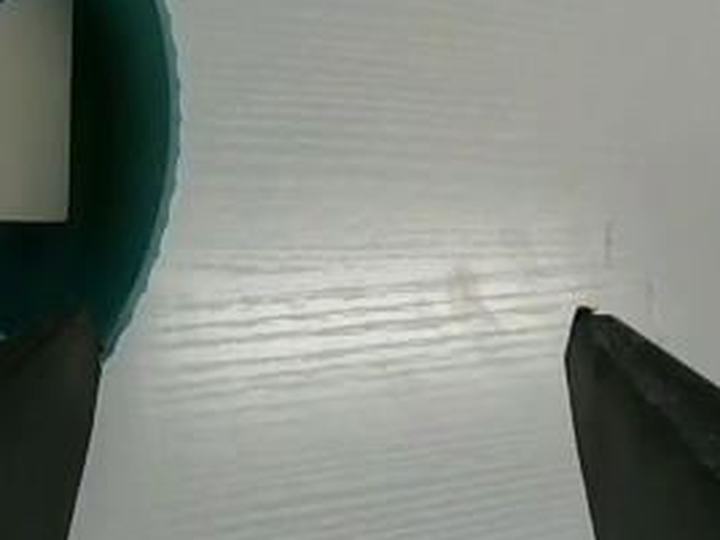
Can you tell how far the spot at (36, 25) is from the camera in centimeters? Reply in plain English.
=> I'd say 20.1 cm.
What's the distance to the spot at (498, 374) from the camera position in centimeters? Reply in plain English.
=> I'd say 30.9 cm.
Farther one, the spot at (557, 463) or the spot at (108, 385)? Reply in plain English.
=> The spot at (557, 463), I'd say.
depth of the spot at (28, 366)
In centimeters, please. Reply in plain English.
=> Approximately 12.4 cm.
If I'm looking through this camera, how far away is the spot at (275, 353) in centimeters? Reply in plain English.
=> About 28.3 cm.
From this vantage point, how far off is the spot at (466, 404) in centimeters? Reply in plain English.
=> Roughly 30.5 cm.
